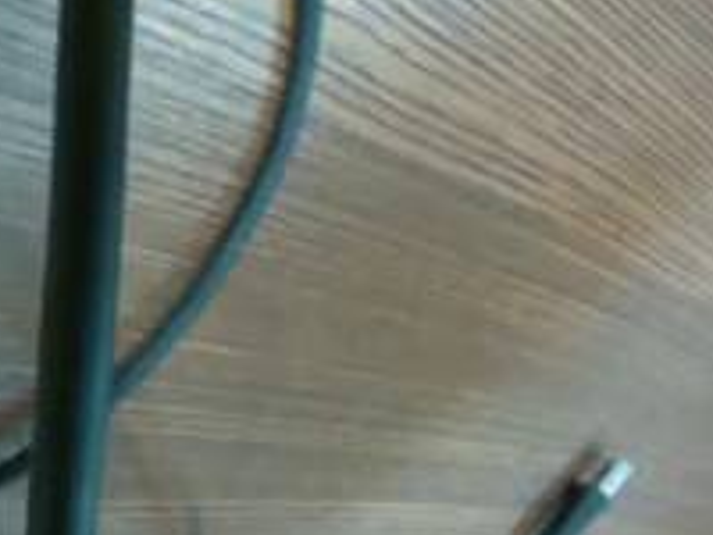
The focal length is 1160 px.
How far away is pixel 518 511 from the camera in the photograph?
14.47 inches

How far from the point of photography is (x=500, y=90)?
24.0cm

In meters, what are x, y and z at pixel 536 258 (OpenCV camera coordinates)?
(0.040, -0.002, 0.290)

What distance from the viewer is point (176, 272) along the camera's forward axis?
7.60 inches

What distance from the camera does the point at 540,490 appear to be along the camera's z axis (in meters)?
0.371

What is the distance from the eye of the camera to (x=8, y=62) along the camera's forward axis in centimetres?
14.5

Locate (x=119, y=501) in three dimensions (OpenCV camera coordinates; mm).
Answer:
(-44, 44, 213)

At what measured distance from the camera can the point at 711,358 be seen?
1.390 ft

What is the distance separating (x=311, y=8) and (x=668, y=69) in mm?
133

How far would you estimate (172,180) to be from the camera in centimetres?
18.1

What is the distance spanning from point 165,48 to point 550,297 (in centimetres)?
16.3

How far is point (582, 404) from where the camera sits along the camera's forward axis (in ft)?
1.178

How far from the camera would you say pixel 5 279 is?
0.164 metres

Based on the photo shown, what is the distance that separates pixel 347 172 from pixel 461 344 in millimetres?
80

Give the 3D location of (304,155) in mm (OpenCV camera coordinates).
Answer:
(-10, -19, 204)

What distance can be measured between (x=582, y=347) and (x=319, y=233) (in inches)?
5.44

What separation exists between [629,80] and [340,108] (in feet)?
0.321
